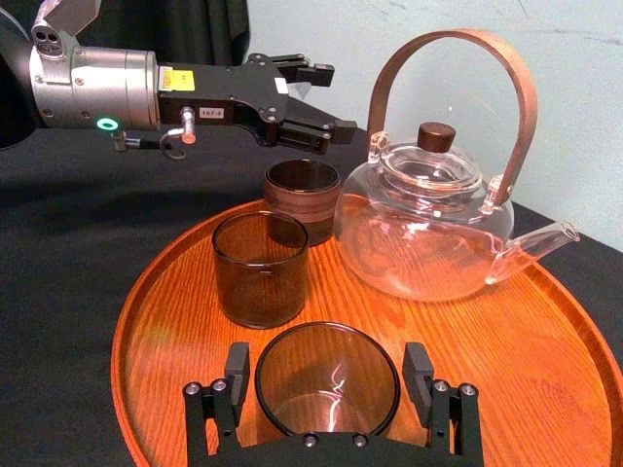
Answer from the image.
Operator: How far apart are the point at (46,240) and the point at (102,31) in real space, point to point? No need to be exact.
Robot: Best guess: 69 cm.
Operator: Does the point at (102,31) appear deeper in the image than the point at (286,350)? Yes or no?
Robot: yes
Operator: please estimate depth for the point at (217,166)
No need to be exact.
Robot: Looks like 50 cm.
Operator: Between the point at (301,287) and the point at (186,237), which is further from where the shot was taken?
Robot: I'd go with the point at (186,237).
